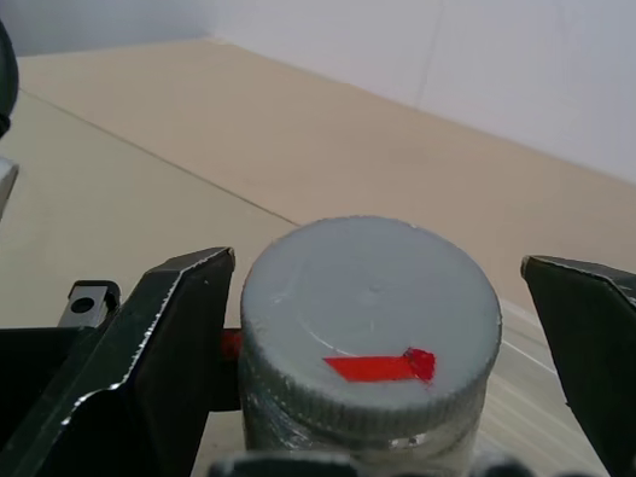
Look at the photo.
Input: the lid near (367, 304), width
In millimetres, please. Roughly is fine. Write numbers in words.
Output: Forty-three millimetres.
Input: What depth does the camera see the lid near (367, 304) at? In millimetres, please. Roughly is fine. Write numbers in words.
Output: Seventy-four millimetres.
